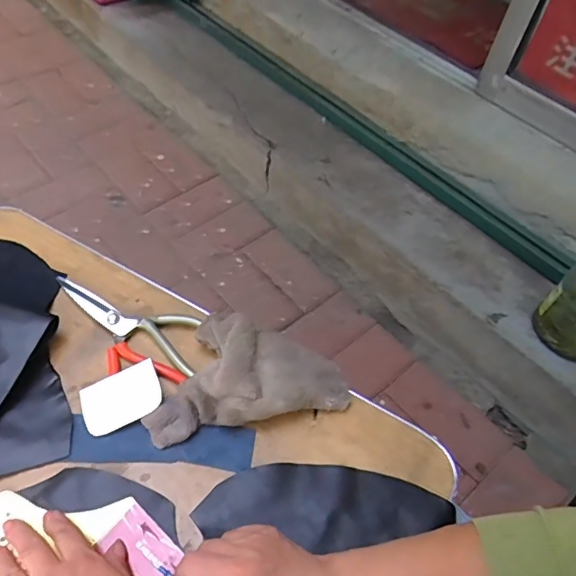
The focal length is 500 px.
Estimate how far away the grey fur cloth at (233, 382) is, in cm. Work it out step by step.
Edges: (141, 421), (345, 379)
Physical size ~ 19.2 cm
Size in pixels = sqrt((345 - 141)**2 + (421 - 379)**2) = 208 px
Distance from the camera = focal length * physical size / size in pixels = 500 * 19.2 / 208 = 46.2 cm
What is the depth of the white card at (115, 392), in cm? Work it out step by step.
Edges: (82, 417), (160, 381)
Physical size ~ 7.8 cm
Size in pixels = sqrt((160 - 82)**2 + (417 - 381)**2) = 86 px
Distance from the camera = focal length * physical size / size in pixels = 500 * 7.8 / 86 = 45.3 cm
